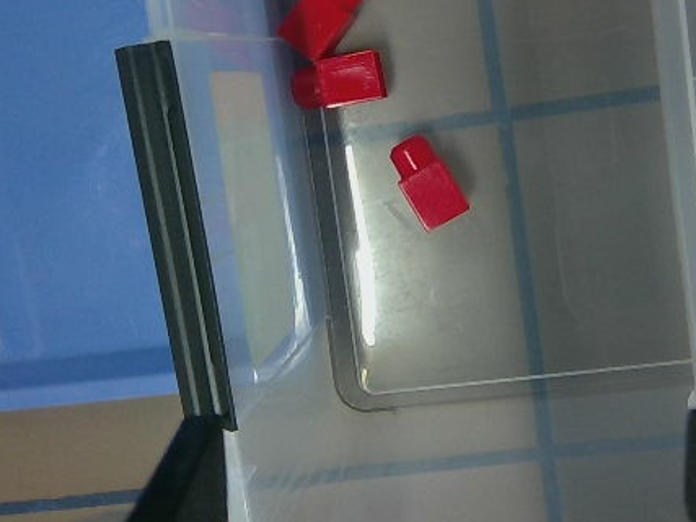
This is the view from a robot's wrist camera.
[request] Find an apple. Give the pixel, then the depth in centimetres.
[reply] not in view
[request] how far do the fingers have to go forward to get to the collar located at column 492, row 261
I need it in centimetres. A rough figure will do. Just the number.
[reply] can't see any collar
[request] Approach-axis distance from fingertips to the red blocks located at column 429, row 180, please. I need it in centimetres. A rough figure will do. Just the number.
[reply] 31
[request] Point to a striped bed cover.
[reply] not in frame
